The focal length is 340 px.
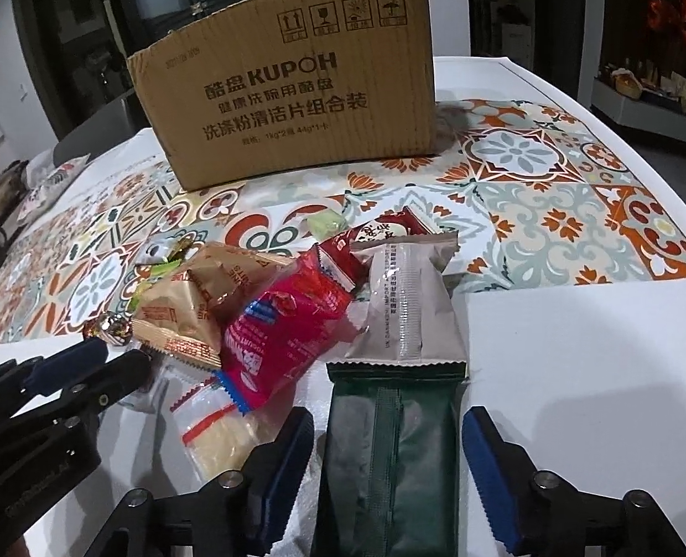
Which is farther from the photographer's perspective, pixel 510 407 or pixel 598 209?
pixel 598 209

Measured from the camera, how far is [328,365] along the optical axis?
5.04 inches

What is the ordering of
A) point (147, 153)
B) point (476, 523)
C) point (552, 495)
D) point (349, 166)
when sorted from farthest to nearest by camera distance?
point (147, 153) > point (349, 166) > point (476, 523) > point (552, 495)

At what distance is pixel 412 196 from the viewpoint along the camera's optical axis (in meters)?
0.217

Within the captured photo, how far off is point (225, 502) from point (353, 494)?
0.162 ft

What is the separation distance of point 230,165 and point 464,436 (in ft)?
0.880

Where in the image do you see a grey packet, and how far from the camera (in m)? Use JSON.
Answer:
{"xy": [411, 306], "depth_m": 0.134}

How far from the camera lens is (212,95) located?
0.223 metres

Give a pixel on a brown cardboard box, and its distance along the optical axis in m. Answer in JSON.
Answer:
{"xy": [295, 101], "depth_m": 0.225}

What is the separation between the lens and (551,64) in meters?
2.174

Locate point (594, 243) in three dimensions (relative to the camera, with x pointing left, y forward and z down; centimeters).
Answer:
(-14.5, 16.0, -2.6)

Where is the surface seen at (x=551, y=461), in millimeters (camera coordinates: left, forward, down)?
(-76, 95, 66)

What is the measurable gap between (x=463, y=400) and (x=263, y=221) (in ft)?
0.577

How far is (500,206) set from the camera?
19.5 cm

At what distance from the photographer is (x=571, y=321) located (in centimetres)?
13.2

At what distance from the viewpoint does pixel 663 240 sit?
0.150 meters

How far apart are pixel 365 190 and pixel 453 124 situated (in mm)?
134

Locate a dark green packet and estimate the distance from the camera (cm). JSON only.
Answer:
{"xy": [391, 483], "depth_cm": 9.6}

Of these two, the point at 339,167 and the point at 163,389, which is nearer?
the point at 163,389

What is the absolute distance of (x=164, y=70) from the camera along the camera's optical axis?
0.203 meters
